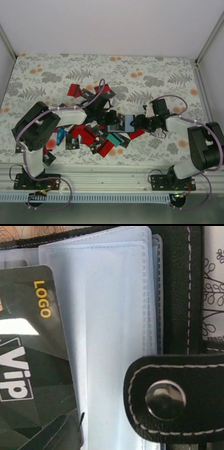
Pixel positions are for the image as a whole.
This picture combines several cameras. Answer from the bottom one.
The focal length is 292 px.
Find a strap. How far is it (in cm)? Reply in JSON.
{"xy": [190, 394], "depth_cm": 7.4}
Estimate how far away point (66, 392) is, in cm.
12.7
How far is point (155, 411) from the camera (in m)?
0.076
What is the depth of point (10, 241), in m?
0.156
